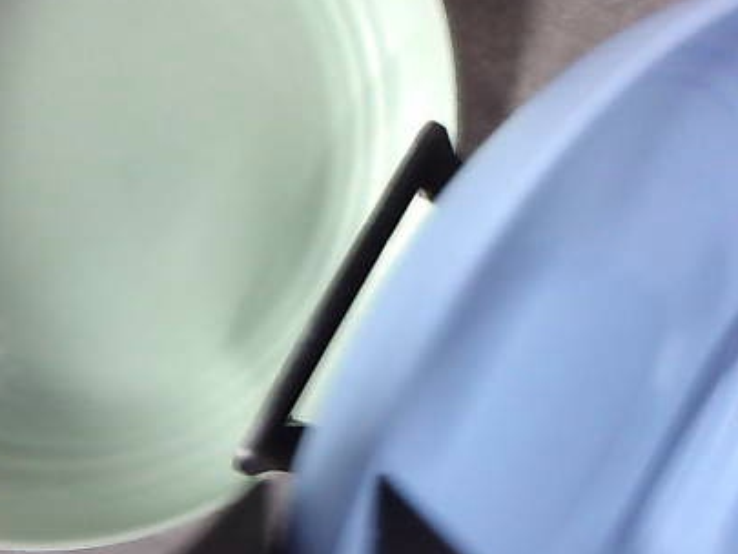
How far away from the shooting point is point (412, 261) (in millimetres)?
110

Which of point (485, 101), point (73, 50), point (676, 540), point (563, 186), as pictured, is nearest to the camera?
point (563, 186)

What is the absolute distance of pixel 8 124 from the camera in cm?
19.9

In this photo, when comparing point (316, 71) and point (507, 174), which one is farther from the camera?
point (316, 71)

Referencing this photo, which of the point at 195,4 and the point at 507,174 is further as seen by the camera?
the point at 195,4

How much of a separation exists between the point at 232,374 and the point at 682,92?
6.12 inches

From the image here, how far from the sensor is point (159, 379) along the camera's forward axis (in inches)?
9.54

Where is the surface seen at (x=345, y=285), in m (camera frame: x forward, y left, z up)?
(0.209, 0.006, -0.002)

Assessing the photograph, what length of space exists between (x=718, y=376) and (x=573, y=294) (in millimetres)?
88

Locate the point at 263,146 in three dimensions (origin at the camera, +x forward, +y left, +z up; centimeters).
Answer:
(24.3, 3.1, 3.9)

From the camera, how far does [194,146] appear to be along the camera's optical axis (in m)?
0.231

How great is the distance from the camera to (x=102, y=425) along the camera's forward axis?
0.766 ft

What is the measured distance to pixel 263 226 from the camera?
0.250 m

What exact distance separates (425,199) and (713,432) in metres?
0.105

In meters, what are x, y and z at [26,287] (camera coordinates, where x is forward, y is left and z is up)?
(0.214, 0.091, -0.003)

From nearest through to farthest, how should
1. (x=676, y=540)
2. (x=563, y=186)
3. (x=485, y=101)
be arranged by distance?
(x=563, y=186) → (x=676, y=540) → (x=485, y=101)

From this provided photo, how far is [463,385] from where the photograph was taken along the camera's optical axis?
0.145m

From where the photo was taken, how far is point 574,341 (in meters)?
0.166

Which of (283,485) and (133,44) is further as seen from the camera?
(283,485)

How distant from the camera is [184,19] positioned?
218 millimetres

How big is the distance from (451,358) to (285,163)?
0.128m

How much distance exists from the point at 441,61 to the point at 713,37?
0.100 meters

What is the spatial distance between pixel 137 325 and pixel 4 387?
0.131ft
